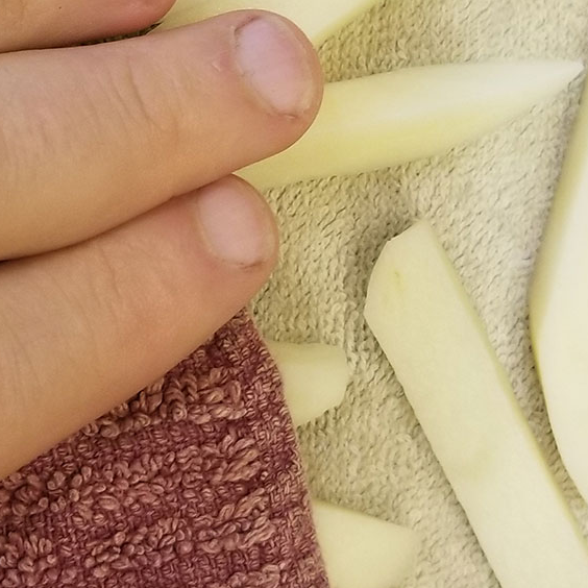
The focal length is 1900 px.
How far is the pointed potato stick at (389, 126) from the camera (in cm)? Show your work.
Opposite edges: (240, 175), (579, 64)
Real span ≈ 4.1 cm
Span in the image = √((579 − 240)² + (175 − 64)²) = 357 px
Depth = focal length × real span / span in the image = 1900 × 4.1 / 357 = 21.8 cm
